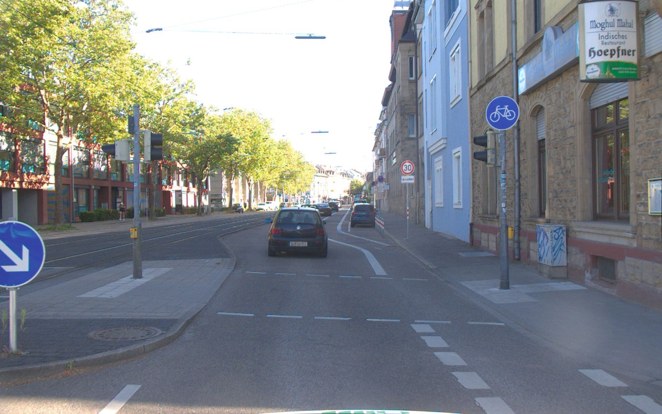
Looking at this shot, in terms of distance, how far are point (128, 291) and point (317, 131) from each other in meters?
43.8

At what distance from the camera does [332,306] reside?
28.3 ft

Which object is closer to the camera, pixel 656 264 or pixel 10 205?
pixel 656 264

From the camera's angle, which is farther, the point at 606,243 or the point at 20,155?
the point at 20,155

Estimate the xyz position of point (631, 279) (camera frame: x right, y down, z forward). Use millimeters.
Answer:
(4577, 1122, 8644)

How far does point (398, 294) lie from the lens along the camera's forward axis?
32.3 ft

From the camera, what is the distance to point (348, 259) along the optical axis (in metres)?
15.7

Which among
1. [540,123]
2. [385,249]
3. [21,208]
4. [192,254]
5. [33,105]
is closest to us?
[540,123]

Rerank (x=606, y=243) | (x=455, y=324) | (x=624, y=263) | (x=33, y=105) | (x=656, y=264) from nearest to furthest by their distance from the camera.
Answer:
1. (x=455, y=324)
2. (x=656, y=264)
3. (x=624, y=263)
4. (x=606, y=243)
5. (x=33, y=105)

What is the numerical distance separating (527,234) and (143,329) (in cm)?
1024

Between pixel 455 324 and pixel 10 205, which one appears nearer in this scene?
pixel 455 324

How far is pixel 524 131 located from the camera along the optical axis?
14085 millimetres

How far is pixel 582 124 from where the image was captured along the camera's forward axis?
414 inches

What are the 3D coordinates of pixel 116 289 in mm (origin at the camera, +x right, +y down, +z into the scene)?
(-3838, 1419, 9698)

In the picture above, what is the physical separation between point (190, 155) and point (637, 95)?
6144 centimetres

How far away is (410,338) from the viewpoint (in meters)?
6.53

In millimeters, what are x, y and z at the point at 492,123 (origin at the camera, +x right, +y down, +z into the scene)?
(2884, -1408, 10309)

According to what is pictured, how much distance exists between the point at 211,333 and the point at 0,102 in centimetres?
3472

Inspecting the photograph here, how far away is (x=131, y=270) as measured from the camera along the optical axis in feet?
40.0

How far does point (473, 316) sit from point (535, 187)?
6.61 m

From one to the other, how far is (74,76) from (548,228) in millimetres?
31362

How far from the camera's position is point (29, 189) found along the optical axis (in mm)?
41881

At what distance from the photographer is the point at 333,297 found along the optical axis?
9.49m
